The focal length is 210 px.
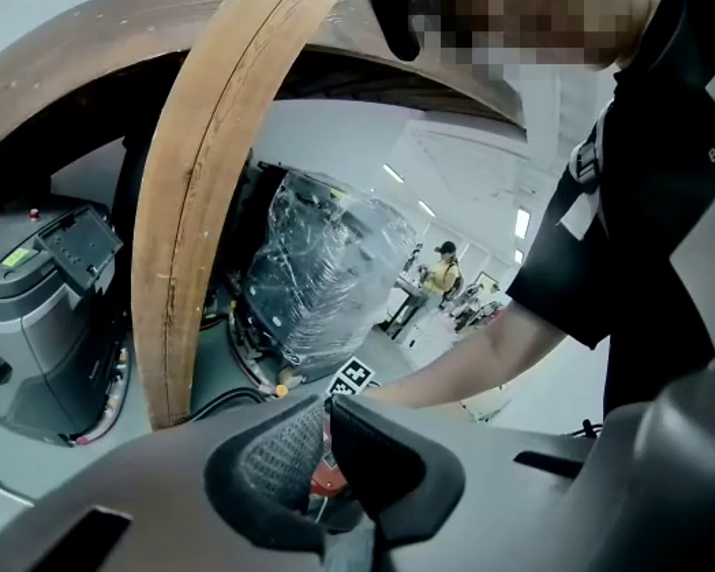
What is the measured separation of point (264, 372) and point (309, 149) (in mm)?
1915

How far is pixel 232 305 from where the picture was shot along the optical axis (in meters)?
1.289

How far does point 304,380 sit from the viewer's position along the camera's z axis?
3.748ft

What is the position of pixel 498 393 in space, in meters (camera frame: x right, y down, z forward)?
(1.838, 1.330, 2.217)

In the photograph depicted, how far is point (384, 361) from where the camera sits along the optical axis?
1971 mm

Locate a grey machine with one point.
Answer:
[17, 317]

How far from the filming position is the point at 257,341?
3.487ft

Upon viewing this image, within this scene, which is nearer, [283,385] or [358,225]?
[358,225]

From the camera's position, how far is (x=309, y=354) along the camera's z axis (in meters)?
0.980

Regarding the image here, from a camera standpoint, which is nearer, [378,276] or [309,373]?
[378,276]

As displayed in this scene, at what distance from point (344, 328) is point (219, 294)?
985 millimetres

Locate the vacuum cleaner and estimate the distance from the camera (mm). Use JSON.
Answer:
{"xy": [324, 470], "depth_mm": 424}

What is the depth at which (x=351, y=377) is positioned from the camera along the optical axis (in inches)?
16.62

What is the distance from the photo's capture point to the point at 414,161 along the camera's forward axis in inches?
155.23

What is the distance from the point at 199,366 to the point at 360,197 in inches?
45.09

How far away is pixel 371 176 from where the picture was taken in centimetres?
244.2

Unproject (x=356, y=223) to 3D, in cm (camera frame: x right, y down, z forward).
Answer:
(0.0, -23.6, 76.3)

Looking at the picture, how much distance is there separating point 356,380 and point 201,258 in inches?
16.12

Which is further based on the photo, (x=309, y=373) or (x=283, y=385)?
(x=309, y=373)
